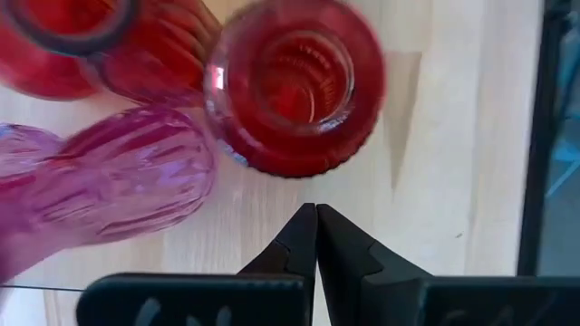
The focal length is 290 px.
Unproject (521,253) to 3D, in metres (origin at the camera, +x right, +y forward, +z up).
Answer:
(0.218, 0.275, -0.083)

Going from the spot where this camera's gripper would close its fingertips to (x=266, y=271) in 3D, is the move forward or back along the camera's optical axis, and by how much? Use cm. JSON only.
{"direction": "back", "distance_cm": 5.0}

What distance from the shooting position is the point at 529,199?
268mm

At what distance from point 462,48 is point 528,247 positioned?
0.644ft

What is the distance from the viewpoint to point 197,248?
0.245 m

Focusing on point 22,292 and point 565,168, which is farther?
point 565,168

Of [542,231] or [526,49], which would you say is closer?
[526,49]

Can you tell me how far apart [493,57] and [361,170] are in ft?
0.489

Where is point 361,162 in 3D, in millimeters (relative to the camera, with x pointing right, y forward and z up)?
(59, 249, 2)

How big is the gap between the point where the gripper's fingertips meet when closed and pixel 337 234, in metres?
0.032

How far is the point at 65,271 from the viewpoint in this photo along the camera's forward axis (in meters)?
0.238

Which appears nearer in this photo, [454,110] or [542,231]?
[454,110]

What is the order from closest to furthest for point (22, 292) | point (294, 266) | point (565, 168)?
1. point (294, 266)
2. point (22, 292)
3. point (565, 168)

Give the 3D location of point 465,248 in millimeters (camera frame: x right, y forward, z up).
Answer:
(160, 268, -77)

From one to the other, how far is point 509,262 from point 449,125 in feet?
0.480

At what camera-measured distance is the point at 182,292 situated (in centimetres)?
3.4

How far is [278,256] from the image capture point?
6.6 centimetres

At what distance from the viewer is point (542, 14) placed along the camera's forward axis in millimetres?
247

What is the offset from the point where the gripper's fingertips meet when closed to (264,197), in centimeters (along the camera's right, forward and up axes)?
(-3.3, 13.5, -0.8)

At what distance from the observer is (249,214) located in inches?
9.64

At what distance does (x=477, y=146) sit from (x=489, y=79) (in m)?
0.058

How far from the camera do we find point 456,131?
0.830 ft

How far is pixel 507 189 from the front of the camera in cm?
26.5

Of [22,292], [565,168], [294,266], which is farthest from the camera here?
[565,168]

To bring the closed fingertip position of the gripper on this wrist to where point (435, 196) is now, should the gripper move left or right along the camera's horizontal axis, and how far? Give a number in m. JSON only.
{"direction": "right", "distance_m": 0.117}
